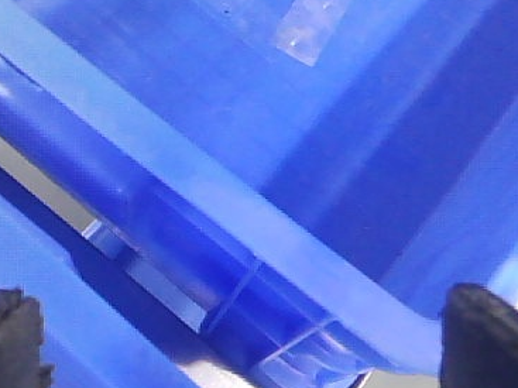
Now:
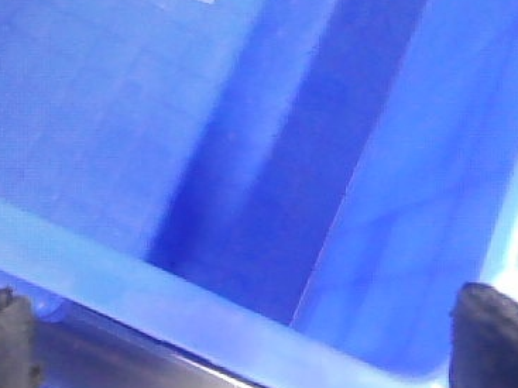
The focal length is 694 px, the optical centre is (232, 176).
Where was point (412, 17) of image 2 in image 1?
[493, 117]
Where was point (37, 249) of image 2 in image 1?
[133, 124]
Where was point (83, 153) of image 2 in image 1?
hidden
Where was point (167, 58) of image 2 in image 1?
[262, 99]
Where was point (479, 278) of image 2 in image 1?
[511, 253]
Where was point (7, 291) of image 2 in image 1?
on the gripper
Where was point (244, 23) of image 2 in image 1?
[337, 87]
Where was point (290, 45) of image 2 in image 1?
[374, 114]
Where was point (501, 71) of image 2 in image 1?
out of view
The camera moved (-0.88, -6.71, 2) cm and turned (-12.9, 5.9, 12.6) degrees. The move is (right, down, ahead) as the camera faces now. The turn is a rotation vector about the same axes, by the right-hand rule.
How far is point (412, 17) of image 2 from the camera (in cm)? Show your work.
Same point in image 1: (493, 117)
Lens distortion: small
With the camera's turn undone = (493, 117) rotated by (12.9, -5.9, -12.6) degrees = (389, -91)
Parallax in y = -91 - 17 = -108 px
Pixels from centre = -91 - 176 = -267 px
Depth = (focal length * move down - pixels from centre * move ahead) / parallax = (694 * (-6.71) - (-267) * 2) / (-108) = (-4656.74 - (-534)) / (-108) = -4122.74 / (-108) = 38.2 cm
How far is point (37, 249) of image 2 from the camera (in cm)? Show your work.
Same point in image 1: (133, 124)
Lens distortion: small
With the camera's turn undone = (133, 124) rotated by (12.9, -5.9, -12.6) degrees = (26, -7)
Parallax in y = -7 - 249 = -256 px
Pixels from centre = -7 - 176 = -183 px
Depth = (focal length * move down - pixels from centre * move ahead) / parallax = (694 * (-6.71) - (-183) * 2) / (-256) = (-4656.74 - (-366)) / (-256) = -4290.74 / (-256) = 16.8 cm
